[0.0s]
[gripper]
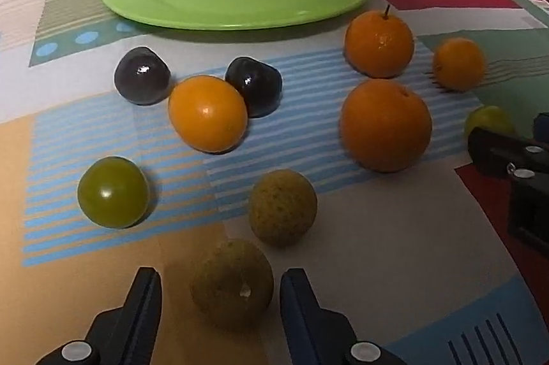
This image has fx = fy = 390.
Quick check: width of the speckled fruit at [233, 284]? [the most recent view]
around 2.6 cm

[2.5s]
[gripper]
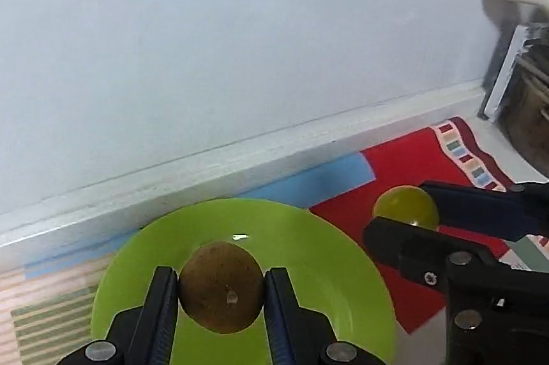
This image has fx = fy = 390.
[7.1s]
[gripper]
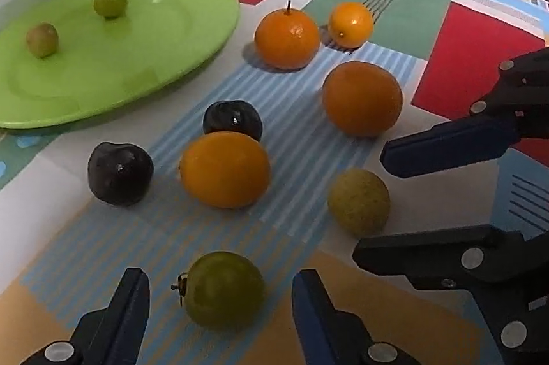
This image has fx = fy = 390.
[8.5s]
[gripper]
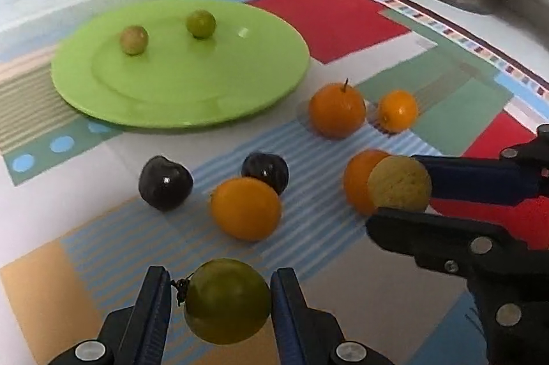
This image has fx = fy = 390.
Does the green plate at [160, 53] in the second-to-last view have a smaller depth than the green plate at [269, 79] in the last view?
yes

